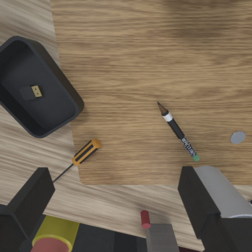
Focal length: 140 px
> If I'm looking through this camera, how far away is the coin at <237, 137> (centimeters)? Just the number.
22.2
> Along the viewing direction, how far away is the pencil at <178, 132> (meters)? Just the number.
0.209
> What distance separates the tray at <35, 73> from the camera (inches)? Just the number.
7.2
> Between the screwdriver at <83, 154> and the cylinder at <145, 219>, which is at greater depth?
cylinder
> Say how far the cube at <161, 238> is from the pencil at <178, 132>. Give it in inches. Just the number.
9.2
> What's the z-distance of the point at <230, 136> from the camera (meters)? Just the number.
0.223
